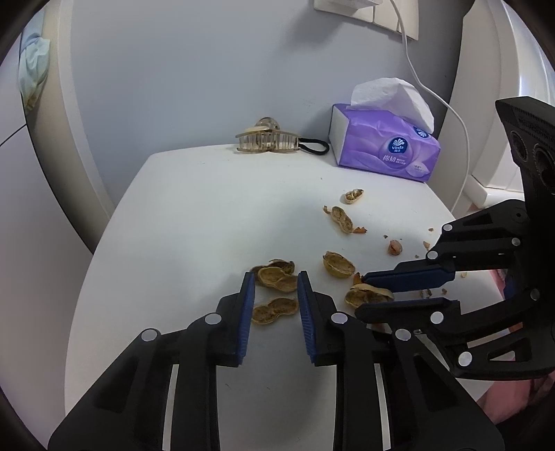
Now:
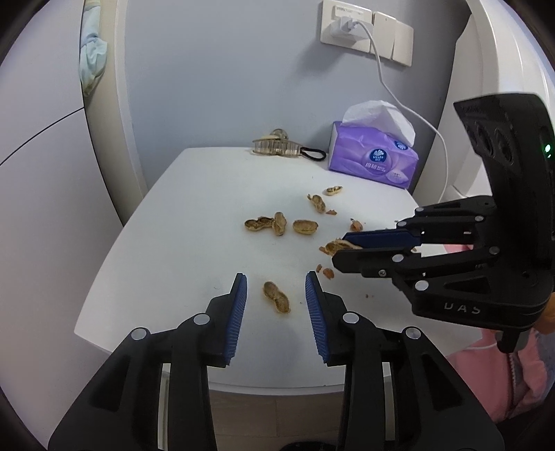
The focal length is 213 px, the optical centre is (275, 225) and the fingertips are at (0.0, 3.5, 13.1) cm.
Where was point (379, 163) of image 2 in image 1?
[398, 155]
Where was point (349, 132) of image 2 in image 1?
[362, 117]
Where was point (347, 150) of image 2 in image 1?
[361, 140]
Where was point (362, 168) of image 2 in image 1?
[379, 162]
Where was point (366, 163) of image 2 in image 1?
[384, 156]
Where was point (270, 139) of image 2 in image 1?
[257, 132]
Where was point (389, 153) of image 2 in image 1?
[410, 142]
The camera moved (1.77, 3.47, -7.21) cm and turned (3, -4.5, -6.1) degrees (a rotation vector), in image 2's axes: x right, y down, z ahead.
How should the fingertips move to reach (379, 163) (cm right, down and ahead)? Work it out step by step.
Match in image 1: (398, 155)
Lens distortion: too large to triangulate
Depth ≈ 27.2 cm
Right of the camera ≈ 15.0 cm
Down from the camera ≈ -8.9 cm
Offset = (right, down, depth) - fingertips = (15.0, -8.9, 27.2) - (0.0, 3.5, 13.1) = (15.0, -12.4, 14.1) cm
Is that point where the fingertips would close? no
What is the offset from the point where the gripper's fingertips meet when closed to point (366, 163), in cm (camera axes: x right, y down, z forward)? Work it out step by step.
Match in image 1: (384, 156)
Lens distortion: too large to triangulate
Depth ≈ 27.7 cm
Right of the camera ≈ 13.1 cm
Down from the camera ≈ -8.9 cm
Offset = (right, down, depth) - fingertips = (13.1, -8.9, 27.7) - (0.0, 3.5, 13.1) = (13.1, -12.4, 14.6) cm
Is that point where the fingertips would close? no
